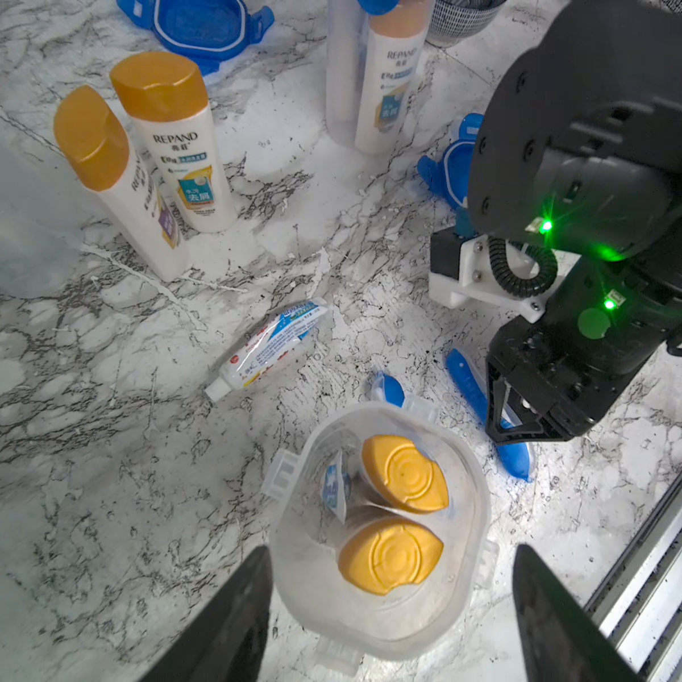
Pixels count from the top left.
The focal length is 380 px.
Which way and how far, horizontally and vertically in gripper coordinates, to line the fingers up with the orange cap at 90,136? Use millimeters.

Left: 132 mm, then up: 90 mm.

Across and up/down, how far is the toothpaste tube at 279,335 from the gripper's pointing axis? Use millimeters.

Left: 73 mm, then down: 26 mm.

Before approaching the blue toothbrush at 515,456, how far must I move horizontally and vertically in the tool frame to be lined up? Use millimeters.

Right: 94 mm, then down: 102 mm.

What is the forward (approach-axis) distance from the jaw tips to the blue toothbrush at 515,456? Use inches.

6 in.

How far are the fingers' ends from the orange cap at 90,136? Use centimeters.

21 cm.

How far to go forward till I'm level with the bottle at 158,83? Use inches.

6 in.

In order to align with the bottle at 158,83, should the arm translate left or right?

Left.

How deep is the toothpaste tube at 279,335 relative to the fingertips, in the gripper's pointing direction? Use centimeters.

18 cm.

